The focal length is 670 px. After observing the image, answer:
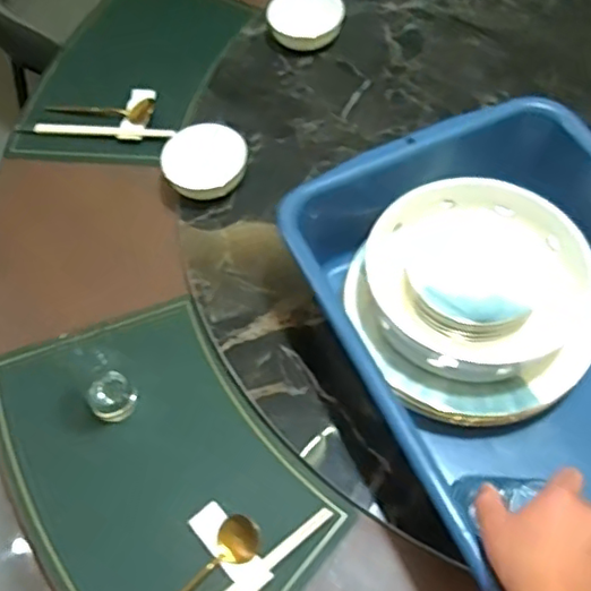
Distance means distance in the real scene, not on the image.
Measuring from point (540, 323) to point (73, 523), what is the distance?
0.63 metres

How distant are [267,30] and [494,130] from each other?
18.54 inches

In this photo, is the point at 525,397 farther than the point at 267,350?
No

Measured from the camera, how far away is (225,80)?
1076mm

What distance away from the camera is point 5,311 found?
0.89 m

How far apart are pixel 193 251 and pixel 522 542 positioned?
552mm

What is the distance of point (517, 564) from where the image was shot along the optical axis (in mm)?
522

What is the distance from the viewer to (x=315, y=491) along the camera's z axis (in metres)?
0.74

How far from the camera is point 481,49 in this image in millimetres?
1104

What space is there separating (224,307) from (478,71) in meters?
0.56

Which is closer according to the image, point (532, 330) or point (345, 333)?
point (345, 333)

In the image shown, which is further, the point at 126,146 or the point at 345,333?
the point at 126,146

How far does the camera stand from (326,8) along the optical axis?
1.09 meters

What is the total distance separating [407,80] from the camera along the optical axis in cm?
107.2

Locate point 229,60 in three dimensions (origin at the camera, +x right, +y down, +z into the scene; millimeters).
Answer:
(-109, -380, 1090)

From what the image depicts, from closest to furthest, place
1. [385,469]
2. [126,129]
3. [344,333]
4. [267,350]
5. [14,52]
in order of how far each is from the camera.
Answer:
[344,333] < [385,469] < [267,350] < [126,129] < [14,52]

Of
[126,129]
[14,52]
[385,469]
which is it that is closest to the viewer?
[385,469]

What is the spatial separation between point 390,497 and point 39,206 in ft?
1.96

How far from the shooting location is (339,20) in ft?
3.59

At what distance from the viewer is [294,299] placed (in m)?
0.88

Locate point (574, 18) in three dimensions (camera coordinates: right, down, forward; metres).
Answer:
(0.449, -0.447, 1.130)

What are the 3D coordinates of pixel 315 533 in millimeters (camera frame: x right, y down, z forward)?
(21, 258, 719)

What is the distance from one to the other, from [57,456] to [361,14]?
856mm
